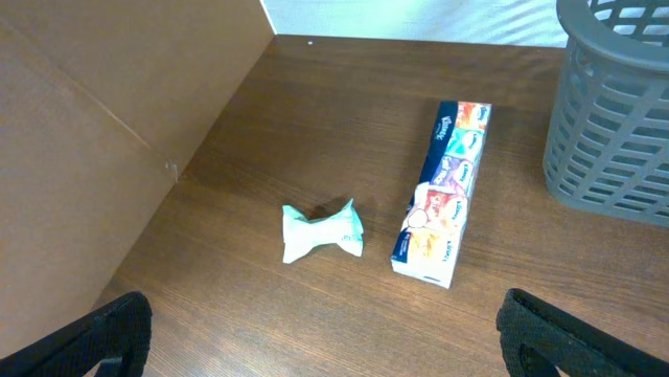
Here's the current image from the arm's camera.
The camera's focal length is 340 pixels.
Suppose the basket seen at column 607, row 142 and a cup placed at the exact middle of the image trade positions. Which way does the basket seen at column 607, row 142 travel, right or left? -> left
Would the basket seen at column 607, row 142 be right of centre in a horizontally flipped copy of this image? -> no
